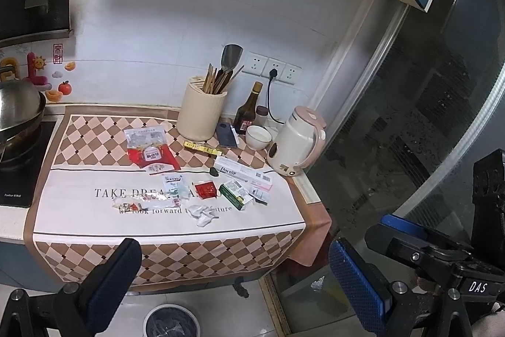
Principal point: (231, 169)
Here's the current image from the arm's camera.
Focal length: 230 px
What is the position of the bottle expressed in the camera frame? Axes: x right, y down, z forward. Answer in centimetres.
(5.3, -23.2, 92.2)
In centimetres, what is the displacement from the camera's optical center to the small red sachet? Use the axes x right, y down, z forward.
(-8.8, 5.7, 69.7)
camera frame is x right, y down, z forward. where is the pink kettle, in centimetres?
(21.3, -9.0, 77.5)
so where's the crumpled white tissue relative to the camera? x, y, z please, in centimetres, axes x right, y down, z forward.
(-8.8, 12.0, 62.2)
